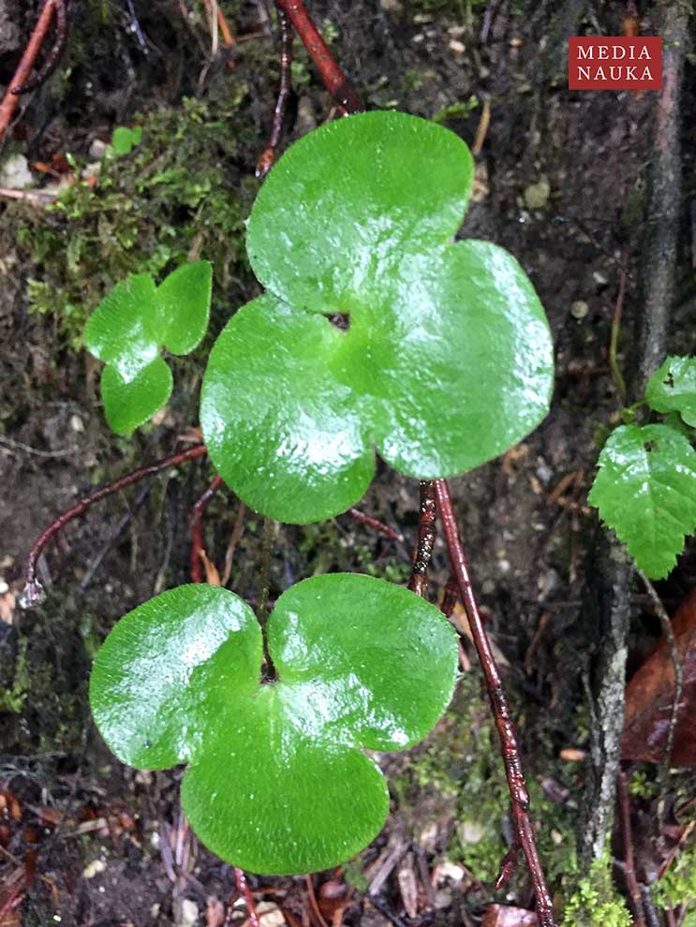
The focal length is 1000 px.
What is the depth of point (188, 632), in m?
0.169
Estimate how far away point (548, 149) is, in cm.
20.7
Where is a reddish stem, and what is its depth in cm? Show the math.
Pixel: (86, 504)
Edges: (24, 571), (202, 444)
Apparent span = √((202 − 24)² + (571 − 444)²) = 219 px
Real span ≈ 4.3 cm
Depth = focal length × real span / apparent span = 1000 × 4.3 / 219 = 19.6 cm
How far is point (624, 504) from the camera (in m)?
0.183
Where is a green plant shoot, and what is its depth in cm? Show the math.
Pixel: (394, 334)
Edges: (318, 520), (425, 121)
Apparent span = √((425 − 318)² + (520 − 121)²) = 413 px
Real span ≈ 6.5 cm
Depth = focal length × real span / apparent span = 1000 × 6.5 / 413 = 15.7 cm
